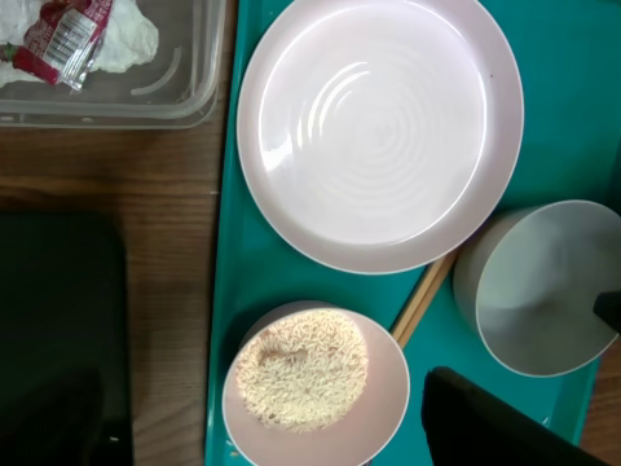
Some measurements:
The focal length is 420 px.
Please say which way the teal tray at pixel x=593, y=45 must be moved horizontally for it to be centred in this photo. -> Left
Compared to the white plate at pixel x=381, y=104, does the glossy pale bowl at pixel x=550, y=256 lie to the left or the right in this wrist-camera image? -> Right
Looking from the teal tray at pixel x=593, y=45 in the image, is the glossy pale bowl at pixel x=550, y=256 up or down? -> Down
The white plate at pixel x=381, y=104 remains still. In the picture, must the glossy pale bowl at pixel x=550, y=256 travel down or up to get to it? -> Up
